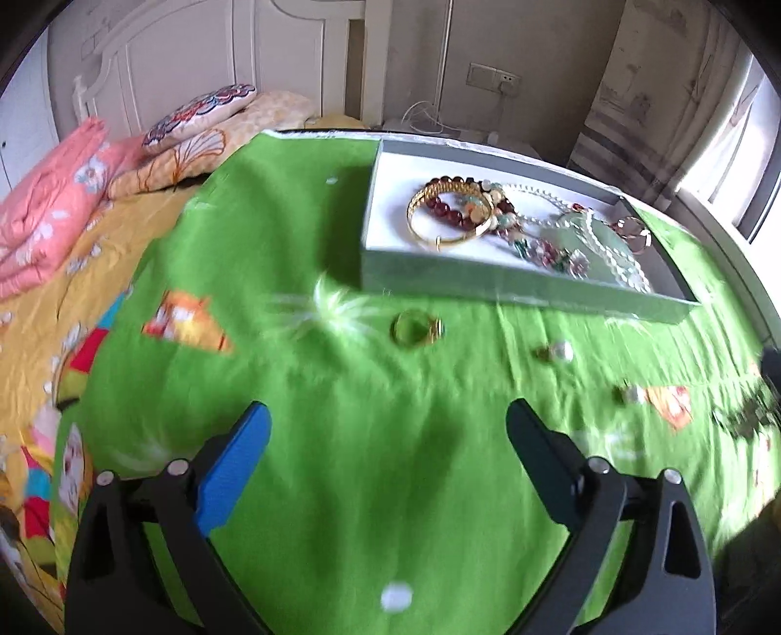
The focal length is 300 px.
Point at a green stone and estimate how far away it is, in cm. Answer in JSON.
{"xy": [418, 328], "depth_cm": 15.7}
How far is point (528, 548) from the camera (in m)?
0.09
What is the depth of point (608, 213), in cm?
26.9
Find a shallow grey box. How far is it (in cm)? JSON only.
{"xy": [488, 281], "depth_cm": 15.7}
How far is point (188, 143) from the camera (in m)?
0.53
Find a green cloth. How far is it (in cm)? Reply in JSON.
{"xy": [342, 464], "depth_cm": 11.3}
